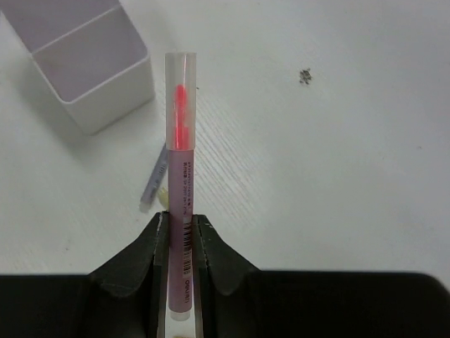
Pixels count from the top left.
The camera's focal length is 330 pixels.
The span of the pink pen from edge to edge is 1.0 centimetres.
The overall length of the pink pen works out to 11.9 centimetres.
